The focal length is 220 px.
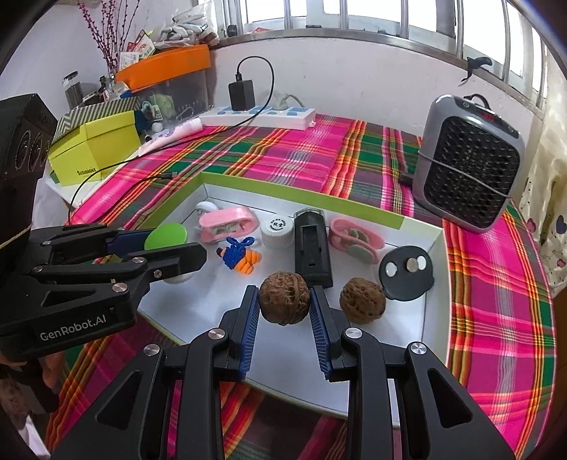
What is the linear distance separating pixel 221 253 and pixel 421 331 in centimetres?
16.0

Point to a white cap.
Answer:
(278, 232)

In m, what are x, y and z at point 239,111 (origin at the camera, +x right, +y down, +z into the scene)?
(-0.089, -0.264, 0.397)

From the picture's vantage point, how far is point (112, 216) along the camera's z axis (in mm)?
233

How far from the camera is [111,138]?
313 millimetres

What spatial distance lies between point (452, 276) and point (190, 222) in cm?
25.6

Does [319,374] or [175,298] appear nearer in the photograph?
[319,374]

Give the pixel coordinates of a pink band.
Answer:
(354,239)

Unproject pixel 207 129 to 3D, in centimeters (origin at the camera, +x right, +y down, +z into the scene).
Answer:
(-15.9, -23.1, 40.6)

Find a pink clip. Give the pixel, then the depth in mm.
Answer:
[227, 221], 173 mm

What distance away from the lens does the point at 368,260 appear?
16.0 cm

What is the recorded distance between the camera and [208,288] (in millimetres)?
159

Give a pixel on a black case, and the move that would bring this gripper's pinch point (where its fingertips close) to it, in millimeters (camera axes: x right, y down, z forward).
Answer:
(312, 248), offset (21, -29, 25)

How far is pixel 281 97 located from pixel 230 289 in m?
0.388

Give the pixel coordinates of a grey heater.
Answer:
(468, 163)

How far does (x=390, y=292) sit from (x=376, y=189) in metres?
0.136

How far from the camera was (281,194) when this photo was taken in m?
0.188

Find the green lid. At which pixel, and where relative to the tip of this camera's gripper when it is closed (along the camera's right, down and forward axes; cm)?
(166, 236), offset (-7.9, -3.7, 0.3)

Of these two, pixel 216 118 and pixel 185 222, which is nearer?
pixel 185 222

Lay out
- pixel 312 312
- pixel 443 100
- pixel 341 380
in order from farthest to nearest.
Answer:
pixel 443 100
pixel 312 312
pixel 341 380

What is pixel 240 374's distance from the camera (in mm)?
65

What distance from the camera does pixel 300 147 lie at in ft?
1.013

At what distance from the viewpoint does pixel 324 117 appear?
412 mm
